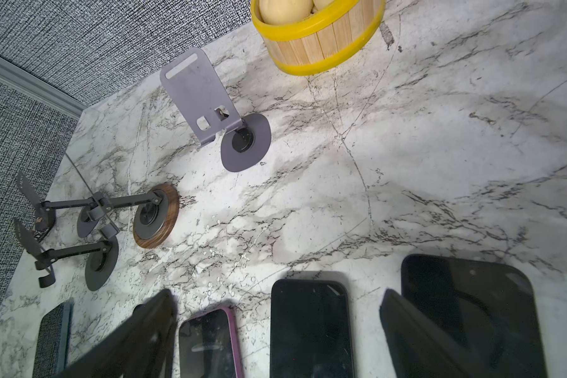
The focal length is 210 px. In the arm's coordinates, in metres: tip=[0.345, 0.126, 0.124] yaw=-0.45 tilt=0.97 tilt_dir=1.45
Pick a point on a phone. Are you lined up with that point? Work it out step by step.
Phone: at (311, 351)
Going straight down, the gripper lands at: (333, 297)
Offset right in the picture ≈ -0.023 m
Offset up in the picture ≈ -0.038 m
Picture right, in the arm's axes = (cos(yaw), sin(yaw)) = (cos(-0.45), sin(-0.45)) = (0.900, -0.435)
Picture up, in the arm's axes = (-sin(yaw), cos(yaw)) = (0.435, 0.900)
Move = offset right × picture right + offset up × picture up = -0.023 × (0.900, -0.435) + (-0.038) × (0.435, 0.900) = (-0.037, -0.024) m
Target = tip + move = (0.345, 0.126) + (-0.037, -0.024) = (0.308, 0.102) m
Distance to move = √((-0.037)² + (-0.024)²) = 0.044 m
Lined up (within 0.02 m)? 0.044 ≥ 0.02, so no
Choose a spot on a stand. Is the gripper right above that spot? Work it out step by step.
Stand: at (190, 79)
Going straight down, the gripper lands at: (333, 297)
Offset right in the picture ≈ -0.106 m
Offset up in the picture ≈ 0.188 m
Picture right, in the arm's axes = (cos(yaw), sin(yaw)) = (cos(-0.45), sin(-0.45)) = (0.900, -0.435)
Picture up, in the arm's axes = (-sin(yaw), cos(yaw)) = (0.435, 0.900)
Move = offset right × picture right + offset up × picture up = -0.106 × (0.900, -0.435) + 0.188 × (0.435, 0.900) = (-0.014, 0.215) m
Target = tip + move = (0.345, 0.126) + (-0.014, 0.215) = (0.331, 0.341) m
Distance to move = √((-0.014)² + 0.215²) = 0.215 m
Lined up (within 0.02 m)? 0.215 ≥ 0.02, so no
